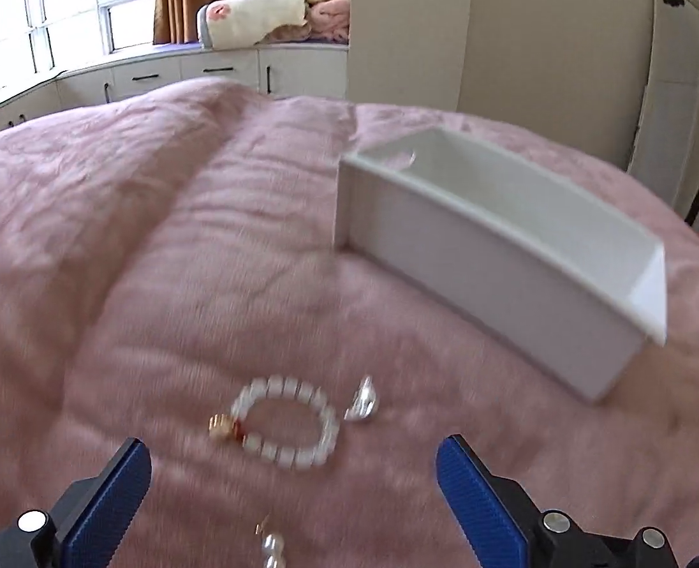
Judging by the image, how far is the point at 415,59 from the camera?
116.1 cm

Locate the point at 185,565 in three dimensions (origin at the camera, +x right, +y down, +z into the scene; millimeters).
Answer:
(-81, 144, 150)

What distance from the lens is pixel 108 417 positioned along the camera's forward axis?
201 mm

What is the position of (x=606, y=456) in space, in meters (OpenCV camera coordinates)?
(0.210, 0.124, 0.239)

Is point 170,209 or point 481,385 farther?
point 170,209

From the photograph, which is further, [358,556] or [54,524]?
[358,556]

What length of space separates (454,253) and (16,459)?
13.91 inches

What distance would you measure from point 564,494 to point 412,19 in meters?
1.325

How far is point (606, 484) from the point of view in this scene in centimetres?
22.3

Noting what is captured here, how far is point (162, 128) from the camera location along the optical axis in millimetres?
479

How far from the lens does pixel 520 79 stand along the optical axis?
3.934 feet

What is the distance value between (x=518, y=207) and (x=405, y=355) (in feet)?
0.795

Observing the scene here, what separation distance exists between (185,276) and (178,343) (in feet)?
0.223

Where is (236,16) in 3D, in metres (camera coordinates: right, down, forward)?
(-0.405, -1.126, 1.294)

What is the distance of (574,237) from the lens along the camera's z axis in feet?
1.241

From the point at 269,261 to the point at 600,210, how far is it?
0.339m

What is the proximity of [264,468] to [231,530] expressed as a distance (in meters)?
0.042

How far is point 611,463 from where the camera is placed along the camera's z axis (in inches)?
9.27

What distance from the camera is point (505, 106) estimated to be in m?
1.274

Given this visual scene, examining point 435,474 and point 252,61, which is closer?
point 435,474

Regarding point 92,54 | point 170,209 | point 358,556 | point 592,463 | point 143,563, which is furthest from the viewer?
point 92,54

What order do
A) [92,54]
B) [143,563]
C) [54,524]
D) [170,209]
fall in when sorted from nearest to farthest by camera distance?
1. [54,524]
2. [143,563]
3. [170,209]
4. [92,54]

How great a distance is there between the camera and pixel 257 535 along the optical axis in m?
0.174
